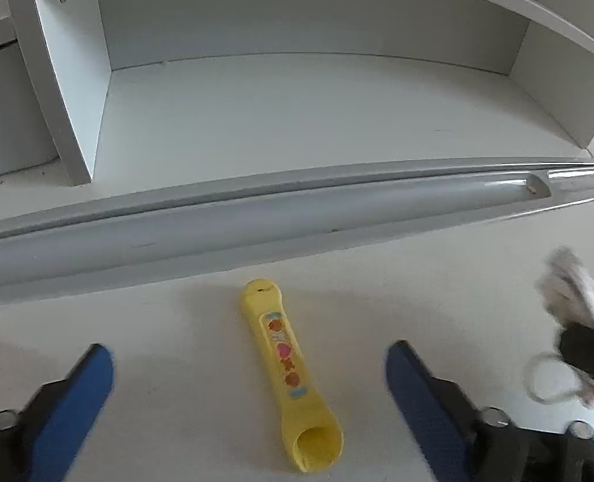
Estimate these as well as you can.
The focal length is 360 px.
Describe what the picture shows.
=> A yellow plastic object with a colourful sticker and a round hollow end lies on a pale surface between two blue and black gripper fingers, in front of a grey shelf unit.
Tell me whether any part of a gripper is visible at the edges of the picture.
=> Yes, parts of a gripper are visible at the edges.
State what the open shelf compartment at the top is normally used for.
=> Storing or displaying things.
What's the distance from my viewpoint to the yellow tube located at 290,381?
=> approximately 11.9 cm
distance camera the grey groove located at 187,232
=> approximately 16.4 cm
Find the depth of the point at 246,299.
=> approximately 13.8 cm
